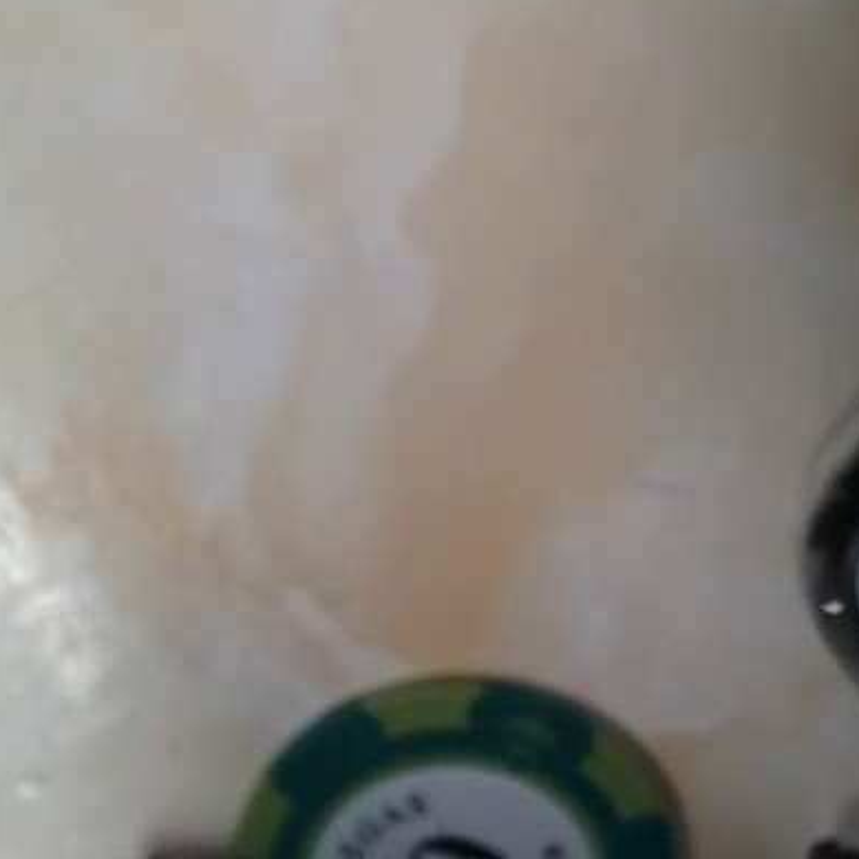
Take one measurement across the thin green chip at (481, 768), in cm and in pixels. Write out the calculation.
Actual size ≈ 3.4 cm
Edges: (270, 768), (656, 768)
Size in pixels = 656 - 270 = 386 px
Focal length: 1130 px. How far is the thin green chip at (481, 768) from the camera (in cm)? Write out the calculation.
Distance from the camera = focal length * actual size / size in pixels = 1130 * 3.4 / 386 = 10.0 cm
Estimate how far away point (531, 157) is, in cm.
9.1
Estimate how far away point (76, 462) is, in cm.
9.1
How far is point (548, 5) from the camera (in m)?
0.09
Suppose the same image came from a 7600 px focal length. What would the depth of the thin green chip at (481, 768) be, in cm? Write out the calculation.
Distance from the camera = focal length * actual size / size in pixels = 7600 * 3.4 / 386 = 66.9 cm
